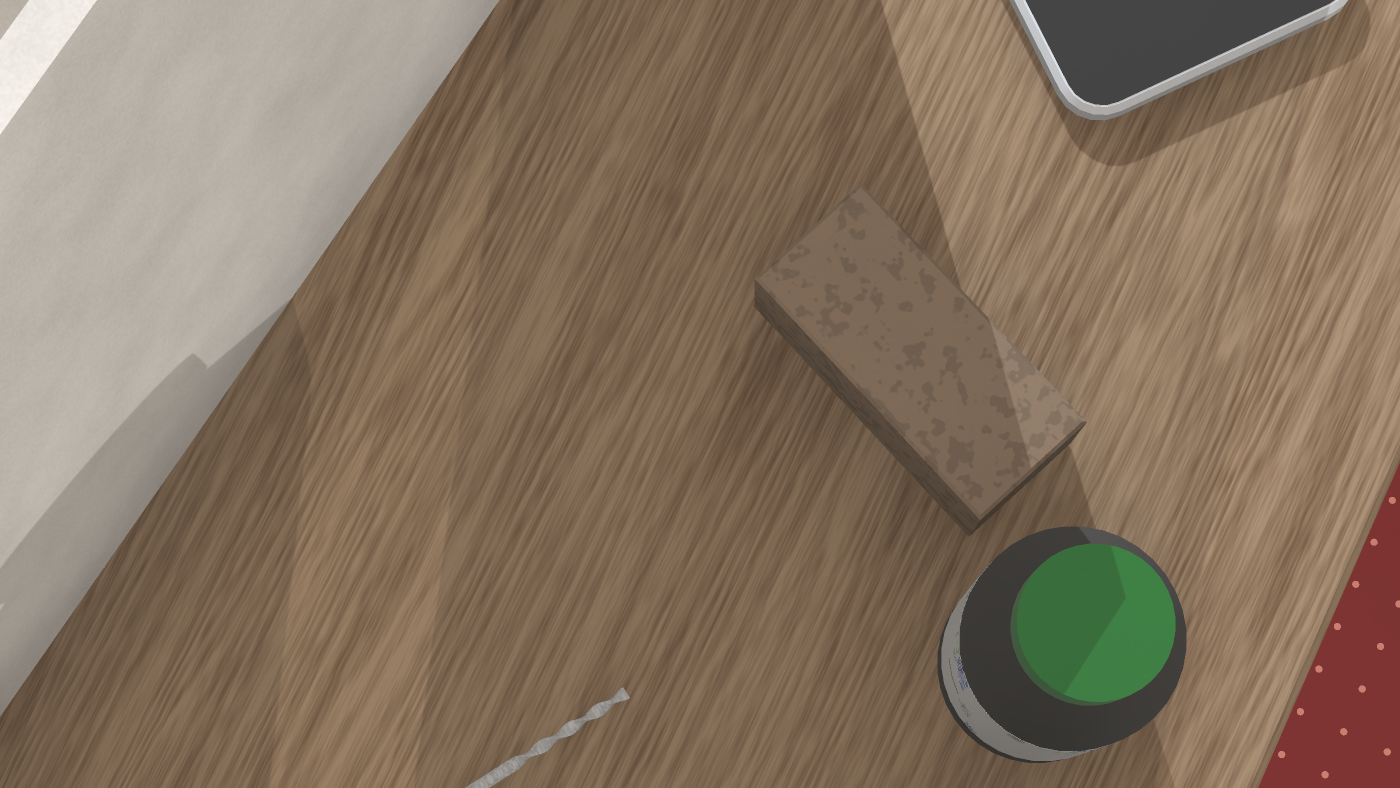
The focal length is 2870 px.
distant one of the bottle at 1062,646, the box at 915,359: The box.
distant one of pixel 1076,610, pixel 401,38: Pixel 401,38.
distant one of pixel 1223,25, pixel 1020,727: Pixel 1223,25.
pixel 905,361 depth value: 634 millimeters.
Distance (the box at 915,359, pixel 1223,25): 115 millimeters.
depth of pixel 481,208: 676 millimeters.
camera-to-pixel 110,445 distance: 610 millimeters.
